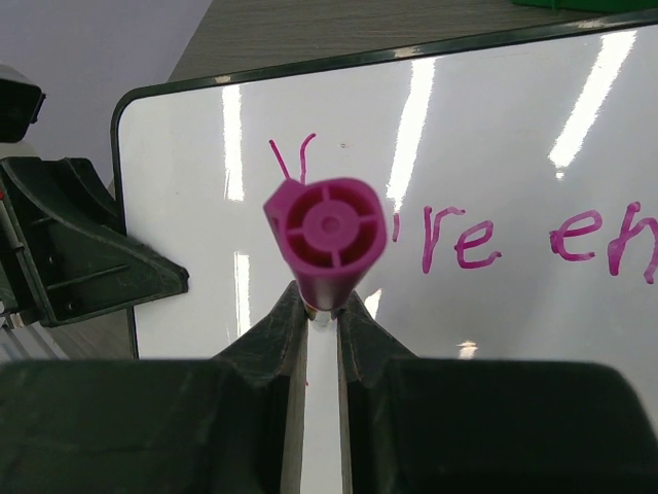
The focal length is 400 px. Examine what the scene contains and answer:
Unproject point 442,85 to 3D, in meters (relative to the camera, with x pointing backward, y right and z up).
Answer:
(-0.167, 0.047, 0.067)

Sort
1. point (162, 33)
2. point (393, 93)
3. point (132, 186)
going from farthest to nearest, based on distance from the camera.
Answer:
point (162, 33)
point (132, 186)
point (393, 93)

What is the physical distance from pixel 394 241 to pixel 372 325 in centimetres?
8.8

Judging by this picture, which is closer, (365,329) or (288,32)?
(365,329)

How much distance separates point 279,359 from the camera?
80 millimetres

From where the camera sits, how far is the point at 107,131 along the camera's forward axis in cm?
63.5

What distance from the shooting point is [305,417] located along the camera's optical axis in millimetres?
216

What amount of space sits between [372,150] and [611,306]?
0.114m

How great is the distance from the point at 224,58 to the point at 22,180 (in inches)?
16.42

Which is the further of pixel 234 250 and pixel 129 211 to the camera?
pixel 129 211

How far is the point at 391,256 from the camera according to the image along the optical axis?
0.186 meters

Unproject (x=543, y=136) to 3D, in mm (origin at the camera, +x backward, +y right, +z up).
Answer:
(-155, 83, 43)

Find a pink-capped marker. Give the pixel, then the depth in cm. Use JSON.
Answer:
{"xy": [327, 239], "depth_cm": 6.0}

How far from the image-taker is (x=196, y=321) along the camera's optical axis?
0.239 metres

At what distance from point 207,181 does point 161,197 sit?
3.5 centimetres

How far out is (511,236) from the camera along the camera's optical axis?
0.164 m

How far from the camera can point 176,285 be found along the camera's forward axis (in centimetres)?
23.4

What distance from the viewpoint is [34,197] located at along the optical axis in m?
0.224
